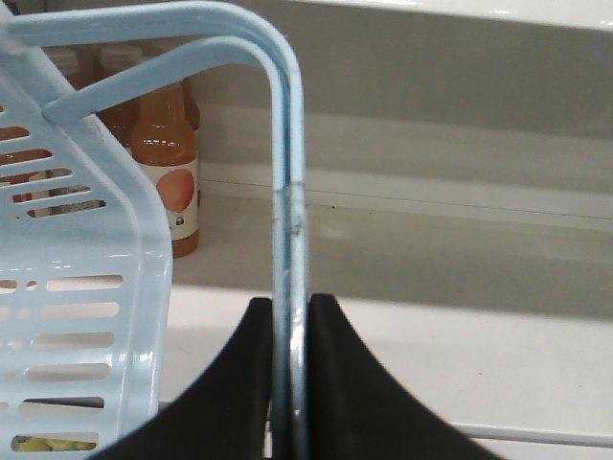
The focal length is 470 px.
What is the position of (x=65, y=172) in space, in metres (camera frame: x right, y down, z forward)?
(-0.101, -0.016, 0.205)

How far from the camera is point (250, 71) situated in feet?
1.71

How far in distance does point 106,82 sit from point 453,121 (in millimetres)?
483

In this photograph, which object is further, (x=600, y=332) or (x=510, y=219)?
(x=510, y=219)

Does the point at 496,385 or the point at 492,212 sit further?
the point at 492,212

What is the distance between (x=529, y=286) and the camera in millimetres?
493

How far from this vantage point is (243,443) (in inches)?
2.32

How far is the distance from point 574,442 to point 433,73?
14.77 inches

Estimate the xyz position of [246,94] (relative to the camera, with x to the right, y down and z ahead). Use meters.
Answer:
(-0.060, -0.131, 0.541)

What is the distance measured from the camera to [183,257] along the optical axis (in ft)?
1.51

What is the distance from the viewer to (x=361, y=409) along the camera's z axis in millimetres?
68

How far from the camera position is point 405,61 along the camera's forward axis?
1.716 feet

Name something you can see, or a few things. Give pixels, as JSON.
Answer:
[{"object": "light blue basket", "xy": [78, 317]}]

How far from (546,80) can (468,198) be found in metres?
0.17

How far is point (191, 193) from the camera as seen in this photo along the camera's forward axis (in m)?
0.49

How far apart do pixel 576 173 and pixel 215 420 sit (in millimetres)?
657

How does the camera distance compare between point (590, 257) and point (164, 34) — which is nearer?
point (164, 34)

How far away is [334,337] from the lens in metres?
0.09
